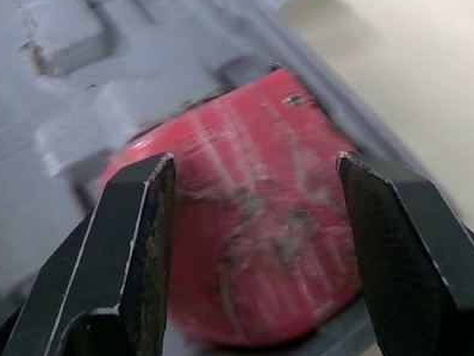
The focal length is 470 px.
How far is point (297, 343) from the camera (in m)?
0.093
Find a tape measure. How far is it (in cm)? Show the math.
Position in the image: (248, 213)
Edge pixels: (194, 109), (315, 327)
Span in the image = √((315 - 194)² + (327 - 109)²) = 249 px
Actual span ≈ 5.8 cm
Depth = focal length × actual span / span in the image = 470 × 5.8 / 249 = 10.9 cm
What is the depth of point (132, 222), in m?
0.082
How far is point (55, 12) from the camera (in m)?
0.148
